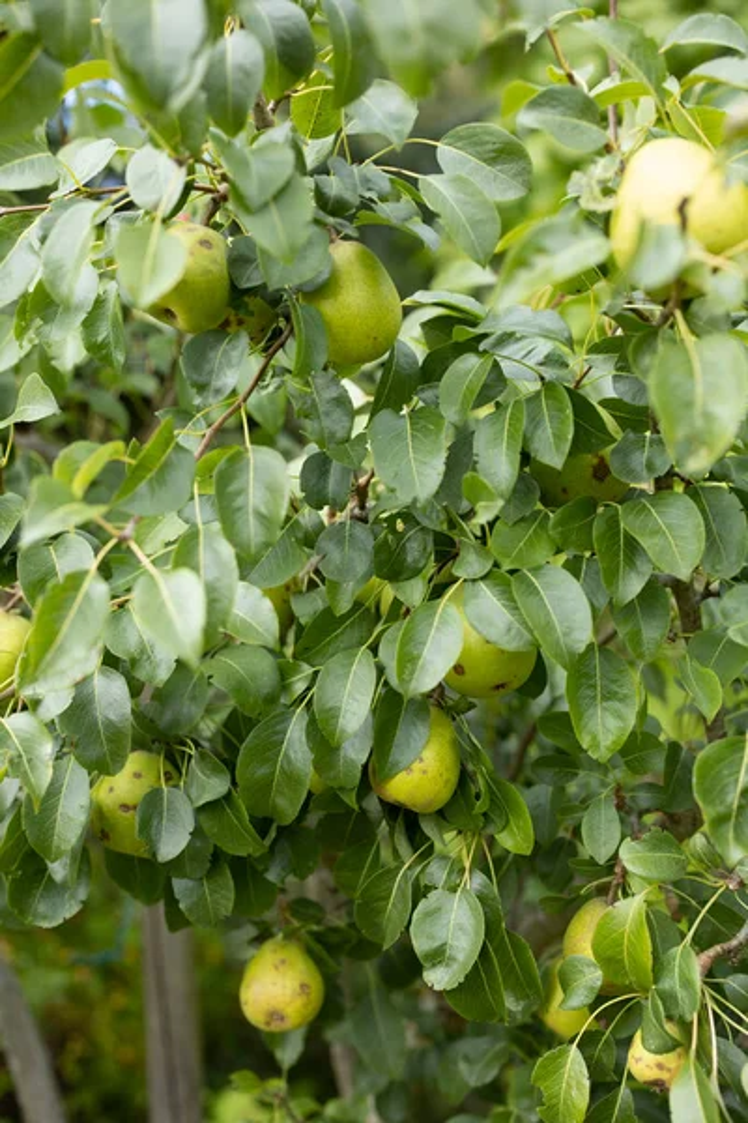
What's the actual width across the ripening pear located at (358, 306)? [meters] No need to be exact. 0.06m
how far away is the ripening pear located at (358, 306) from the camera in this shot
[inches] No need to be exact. 40in
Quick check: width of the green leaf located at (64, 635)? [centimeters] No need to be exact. 4cm
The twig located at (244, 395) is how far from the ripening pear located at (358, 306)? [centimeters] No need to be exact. 10cm
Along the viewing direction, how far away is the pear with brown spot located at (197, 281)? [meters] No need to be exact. 1.00m
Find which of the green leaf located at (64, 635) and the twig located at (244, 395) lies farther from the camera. The twig
